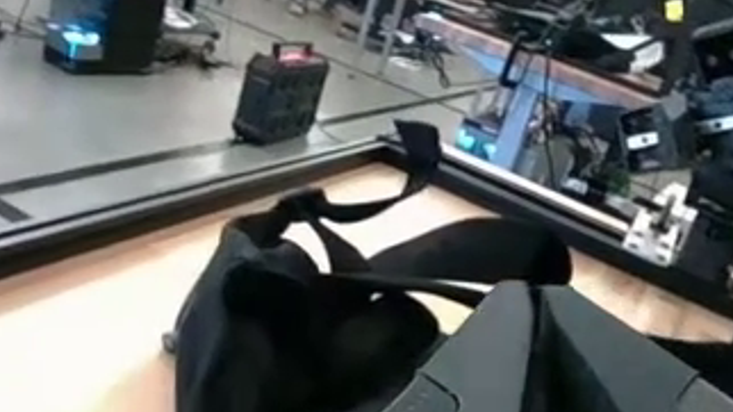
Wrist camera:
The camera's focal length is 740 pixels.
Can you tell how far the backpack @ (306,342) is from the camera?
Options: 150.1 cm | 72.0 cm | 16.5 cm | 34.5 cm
34.5 cm
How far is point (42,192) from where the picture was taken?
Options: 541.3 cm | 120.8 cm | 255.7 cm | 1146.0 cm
255.7 cm
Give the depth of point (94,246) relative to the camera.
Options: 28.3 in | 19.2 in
19.2 in
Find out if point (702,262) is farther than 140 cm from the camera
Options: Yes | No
No
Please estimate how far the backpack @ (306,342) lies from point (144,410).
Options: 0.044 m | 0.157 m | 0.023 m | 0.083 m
0.083 m
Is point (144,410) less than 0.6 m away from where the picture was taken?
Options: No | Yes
Yes
